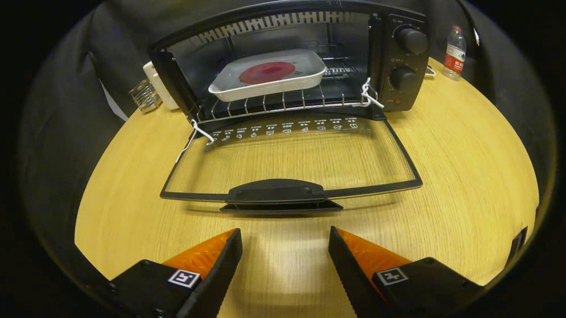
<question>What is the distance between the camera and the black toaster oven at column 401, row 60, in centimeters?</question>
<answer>14.7 centimeters</answer>
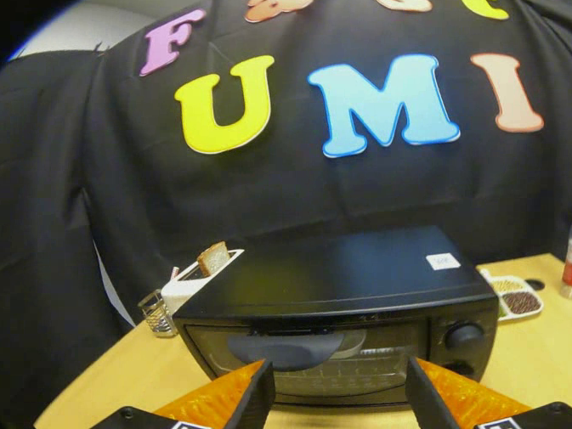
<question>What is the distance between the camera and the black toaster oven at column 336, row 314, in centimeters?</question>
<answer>21.0 centimeters</answer>
